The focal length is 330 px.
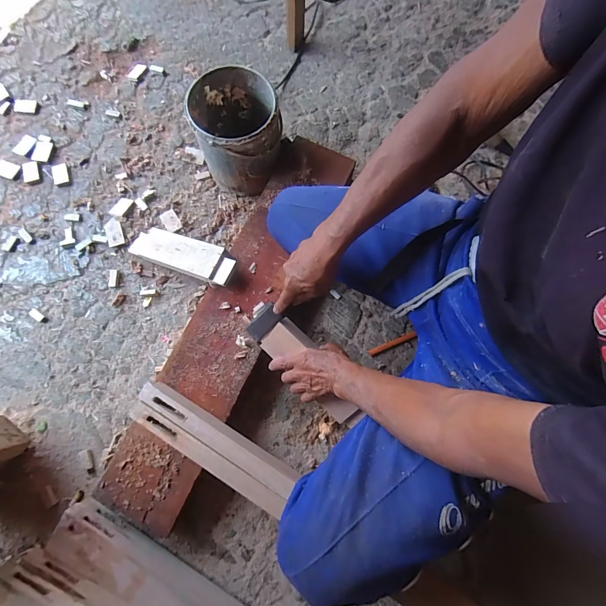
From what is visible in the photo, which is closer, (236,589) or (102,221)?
(236,589)

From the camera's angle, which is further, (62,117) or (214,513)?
(62,117)

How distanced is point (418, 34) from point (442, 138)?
87.8cm

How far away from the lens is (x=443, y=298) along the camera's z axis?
1.400ft

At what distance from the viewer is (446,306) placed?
0.422 m

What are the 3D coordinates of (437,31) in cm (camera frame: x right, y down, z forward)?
(38.5, -77.6, 94.4)

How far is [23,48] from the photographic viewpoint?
872mm

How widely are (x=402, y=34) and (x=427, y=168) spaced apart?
2.819 ft

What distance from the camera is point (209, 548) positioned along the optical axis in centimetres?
61.1

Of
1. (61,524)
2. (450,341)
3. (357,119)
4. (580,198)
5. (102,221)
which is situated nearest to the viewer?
(580,198)

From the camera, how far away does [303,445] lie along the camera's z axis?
2.175ft

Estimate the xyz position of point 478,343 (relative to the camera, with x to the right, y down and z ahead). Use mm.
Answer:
(206, 48, 389)

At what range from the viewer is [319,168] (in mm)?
735

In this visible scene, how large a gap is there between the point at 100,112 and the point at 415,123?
0.864 meters

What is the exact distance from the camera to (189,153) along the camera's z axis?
0.824 meters

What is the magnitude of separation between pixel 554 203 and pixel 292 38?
0.934 metres

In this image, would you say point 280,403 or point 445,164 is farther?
point 280,403

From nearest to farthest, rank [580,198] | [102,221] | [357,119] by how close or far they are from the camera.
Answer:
[580,198] → [102,221] → [357,119]

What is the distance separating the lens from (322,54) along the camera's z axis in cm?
90.0

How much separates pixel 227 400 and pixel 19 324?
0.489m

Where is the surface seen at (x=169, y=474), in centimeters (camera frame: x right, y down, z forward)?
(-23.6, 30.3, 58.3)

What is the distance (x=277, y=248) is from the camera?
2.271 feet

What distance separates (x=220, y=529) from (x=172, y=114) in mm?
962
